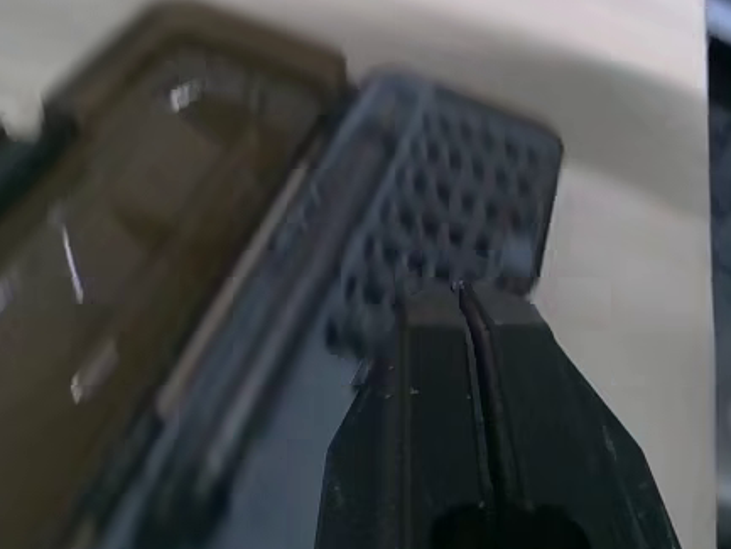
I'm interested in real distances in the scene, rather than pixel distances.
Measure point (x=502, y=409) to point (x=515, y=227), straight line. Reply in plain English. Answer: Somewhere around 0.163 metres.
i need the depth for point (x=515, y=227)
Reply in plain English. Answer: Looks like 0.221 metres.
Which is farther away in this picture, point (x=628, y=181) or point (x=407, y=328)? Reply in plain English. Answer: Farther: point (x=628, y=181)
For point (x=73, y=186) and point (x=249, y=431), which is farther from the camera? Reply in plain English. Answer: Point (x=73, y=186) is further.
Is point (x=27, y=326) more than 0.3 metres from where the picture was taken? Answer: no
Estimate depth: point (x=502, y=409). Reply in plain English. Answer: Depth: 0.065 metres.
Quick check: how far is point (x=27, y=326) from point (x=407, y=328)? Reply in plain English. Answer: I'd say 0.137 metres.
